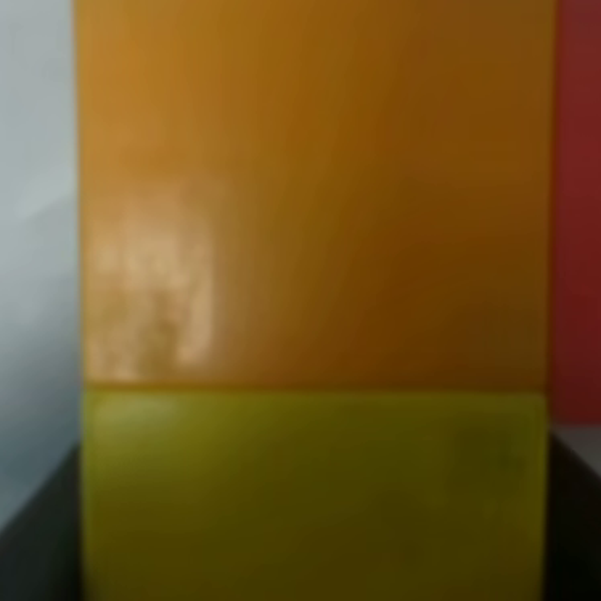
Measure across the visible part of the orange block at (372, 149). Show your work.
Actual size ≈ 4.5 cm
Endpoints: (81, 149), (550, 149)
Size in pixels = 550 - 81 = 469 px
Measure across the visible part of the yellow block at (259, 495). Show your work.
Actual size ≈ 4.6 cm
Endpoints: (82, 495), (543, 495)
Size in pixels = 543 - 82 = 461 px
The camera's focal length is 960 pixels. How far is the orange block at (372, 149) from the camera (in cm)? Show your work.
Depth = focal length · actual size / size in pixels = 960 · 4.5 / 469 = 9.2 cm
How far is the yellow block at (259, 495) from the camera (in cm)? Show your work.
Depth = focal length · actual size / size in pixels = 960 · 4.6 / 461 = 9.6 cm
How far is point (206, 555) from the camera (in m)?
0.098
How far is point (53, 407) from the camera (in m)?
0.125
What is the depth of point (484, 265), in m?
0.094
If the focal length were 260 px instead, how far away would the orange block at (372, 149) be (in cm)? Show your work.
Depth = focal length · actual size / size in pixels = 260 · 4.5 / 469 = 2.5 cm
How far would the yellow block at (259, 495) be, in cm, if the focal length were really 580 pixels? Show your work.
Depth = focal length · actual size / size in pixels = 580 · 4.6 / 461 = 5.8 cm
